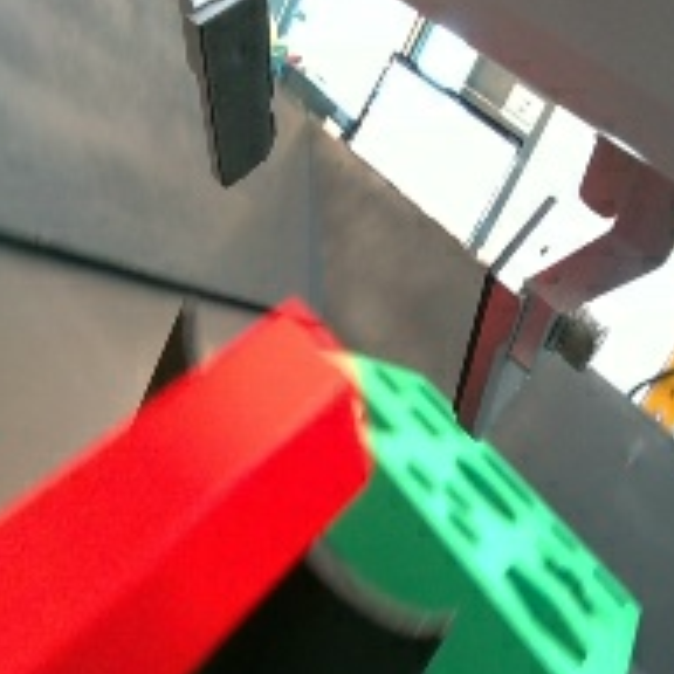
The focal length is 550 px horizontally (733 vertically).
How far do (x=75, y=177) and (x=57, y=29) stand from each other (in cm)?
7.7

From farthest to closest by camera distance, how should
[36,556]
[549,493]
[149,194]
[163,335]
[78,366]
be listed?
[549,493]
[149,194]
[163,335]
[78,366]
[36,556]

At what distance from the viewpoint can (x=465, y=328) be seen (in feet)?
1.945

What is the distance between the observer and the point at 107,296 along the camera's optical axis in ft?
1.154

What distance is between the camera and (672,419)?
1.827ft

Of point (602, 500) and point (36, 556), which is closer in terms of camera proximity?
point (36, 556)

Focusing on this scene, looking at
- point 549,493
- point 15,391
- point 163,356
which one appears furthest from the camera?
point 549,493

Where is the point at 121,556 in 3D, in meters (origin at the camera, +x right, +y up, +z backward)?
(-0.044, -0.034, -0.109)

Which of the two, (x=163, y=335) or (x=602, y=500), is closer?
(x=163, y=335)

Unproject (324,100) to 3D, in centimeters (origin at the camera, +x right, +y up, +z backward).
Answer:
(-7.5, 105.4, -329.4)

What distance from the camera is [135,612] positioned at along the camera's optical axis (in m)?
0.109

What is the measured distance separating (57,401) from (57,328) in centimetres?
5.6

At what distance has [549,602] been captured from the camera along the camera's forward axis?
305 millimetres

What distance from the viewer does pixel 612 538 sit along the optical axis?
508 mm

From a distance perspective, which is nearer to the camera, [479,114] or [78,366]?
[78,366]

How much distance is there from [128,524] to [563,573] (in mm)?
333

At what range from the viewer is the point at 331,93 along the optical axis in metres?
3.299

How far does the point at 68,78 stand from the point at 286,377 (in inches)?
12.35

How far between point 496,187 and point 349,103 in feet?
3.708

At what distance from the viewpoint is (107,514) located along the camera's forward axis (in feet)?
0.374

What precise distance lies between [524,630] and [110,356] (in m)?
0.239

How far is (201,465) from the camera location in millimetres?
125

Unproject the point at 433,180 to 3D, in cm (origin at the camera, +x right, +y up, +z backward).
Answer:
(44.8, 54.5, -258.8)
